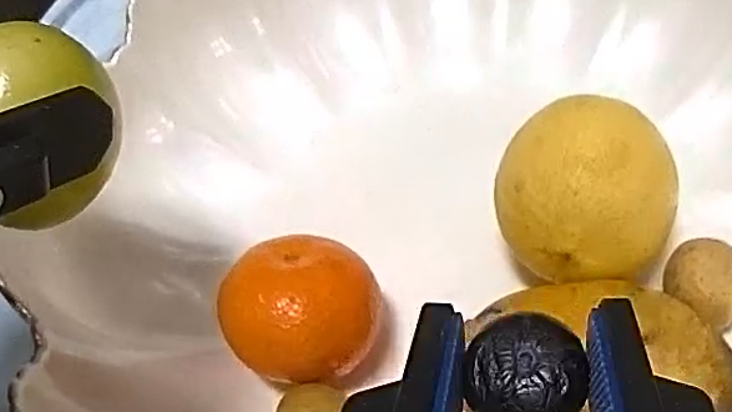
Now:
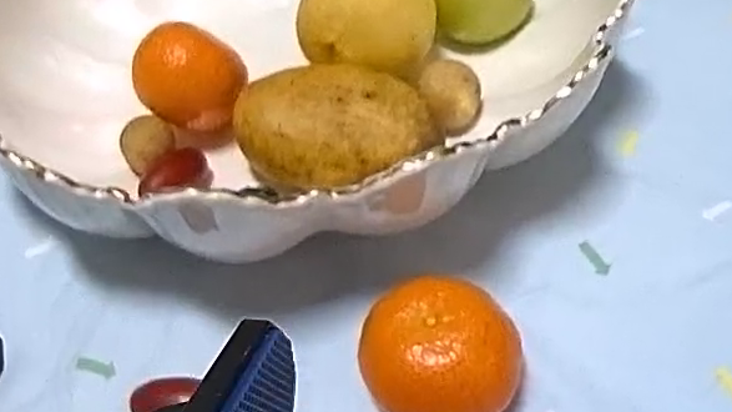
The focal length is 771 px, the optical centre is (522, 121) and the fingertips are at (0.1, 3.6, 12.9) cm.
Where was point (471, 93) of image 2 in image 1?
out of view
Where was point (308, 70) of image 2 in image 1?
[557, 308]
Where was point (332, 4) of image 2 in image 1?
[564, 200]
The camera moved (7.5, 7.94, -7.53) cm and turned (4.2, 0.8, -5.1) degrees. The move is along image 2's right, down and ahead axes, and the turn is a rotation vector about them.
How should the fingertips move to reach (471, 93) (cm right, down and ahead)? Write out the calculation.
Match in image 1: out of view, so can't triangulate
Depth by eye ≈ 28.6 cm
Right of the camera = (x - centre x) · depth / focal length = (471 - 522) · 28.6 / 771 = -1.9 cm
Down from the camera = (y - centre y) · depth / focal length = (93 - 121) · 28.6 / 771 = -1.0 cm
Offset = (right, down, depth) - fingertips = (-1.9, -1.0, 28.6) - (0.1, 3.6, 12.9) = (-2.0, -4.6, 15.7) cm
If I closed now, would that point be between the fingertips? no
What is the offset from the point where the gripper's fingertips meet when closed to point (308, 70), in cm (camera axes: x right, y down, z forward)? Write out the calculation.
Match in image 1: (557, 308)
Lens distortion: small
Corrected for the turn = (557, 308) rotated by (-4.2, -0.8, 5.1) degrees = (527, 371)
Shift in y = 371 - 70 = 301 px
Pixels from centre = 371 - 121 = 250 px
Depth = (focal length · move down - pixels from centre · move ahead) / shift = (771 · 7.94 - 250 · (-7.53)) / 301 = (6121.74 - (-1882.5)) / 301 = 8004.24 / 301 = 26.6 cm
Right of the camera ≈ -7.6 cm
Down from the camera ≈ -1.8 cm
Offset = (right, down, depth) - fingertips = (-7.6, -1.8, 26.6) - (0.1, 3.6, 12.9) = (-7.7, -5.4, 13.7) cm
If I closed now, would that point be between the fingertips? no
